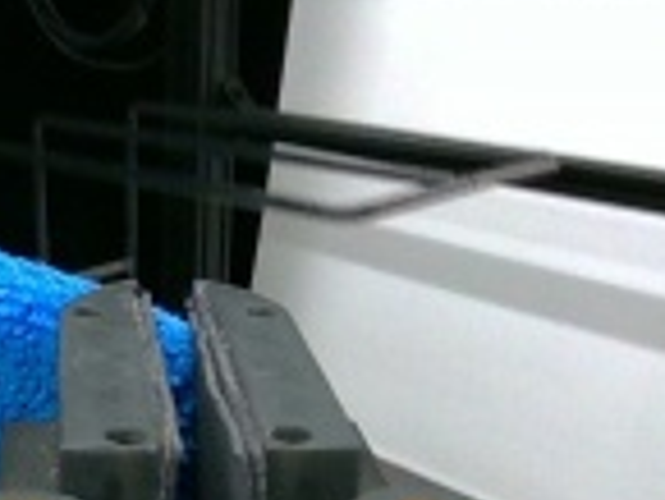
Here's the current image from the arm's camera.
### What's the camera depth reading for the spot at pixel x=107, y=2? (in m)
1.50

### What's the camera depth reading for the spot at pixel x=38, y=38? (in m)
1.42

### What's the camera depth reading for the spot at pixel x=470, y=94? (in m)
1.57

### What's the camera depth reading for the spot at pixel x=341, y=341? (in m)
1.80

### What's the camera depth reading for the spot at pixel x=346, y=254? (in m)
1.76

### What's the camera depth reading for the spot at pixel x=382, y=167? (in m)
1.41

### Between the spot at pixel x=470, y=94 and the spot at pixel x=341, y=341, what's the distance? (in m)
0.49

